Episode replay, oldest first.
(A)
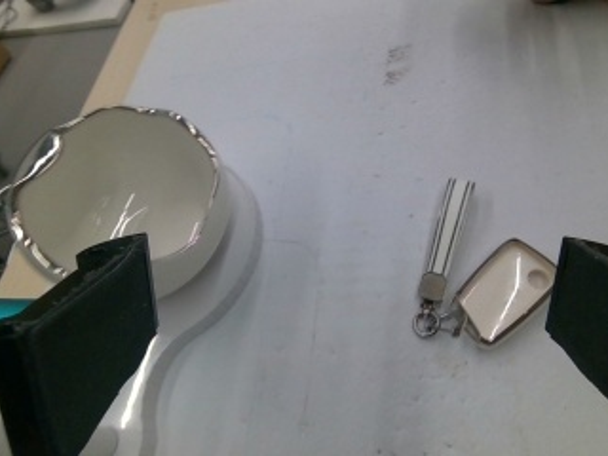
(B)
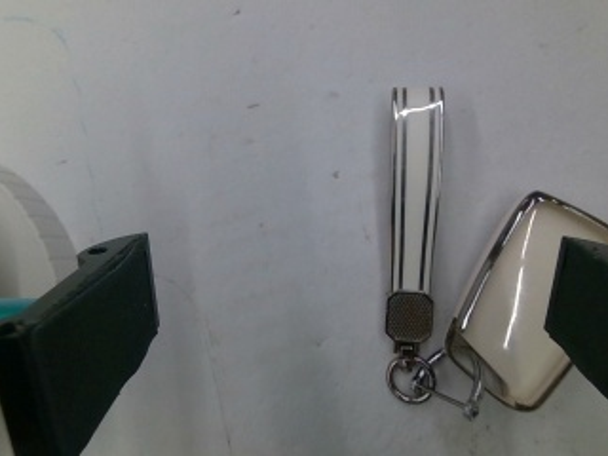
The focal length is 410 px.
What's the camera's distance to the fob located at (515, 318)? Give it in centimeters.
Close to 13.8 cm.
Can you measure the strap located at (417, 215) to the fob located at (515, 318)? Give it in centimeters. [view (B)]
I get 4.8 cm.
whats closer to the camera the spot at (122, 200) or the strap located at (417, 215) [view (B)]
The strap located at (417, 215) is closer.
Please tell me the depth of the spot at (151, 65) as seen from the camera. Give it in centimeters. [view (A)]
I'd say 47.1 cm.
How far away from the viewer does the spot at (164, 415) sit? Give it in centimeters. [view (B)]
The camera is 16.3 cm from the spot at (164, 415).
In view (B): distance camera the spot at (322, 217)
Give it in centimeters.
About 16.1 cm.
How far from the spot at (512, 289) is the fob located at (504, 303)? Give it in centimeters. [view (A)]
Approximately 1.0 cm.
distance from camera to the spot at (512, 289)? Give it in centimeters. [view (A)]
The camera is 24.8 cm from the spot at (512, 289).
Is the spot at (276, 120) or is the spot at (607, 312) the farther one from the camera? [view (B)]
I'd go with the spot at (276, 120).
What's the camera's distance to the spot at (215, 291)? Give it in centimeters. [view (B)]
The spot at (215, 291) sits about 16.4 cm away.
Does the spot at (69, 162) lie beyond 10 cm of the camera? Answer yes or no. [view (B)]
yes
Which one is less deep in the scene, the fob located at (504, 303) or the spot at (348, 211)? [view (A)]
The fob located at (504, 303) is nearer the lens.
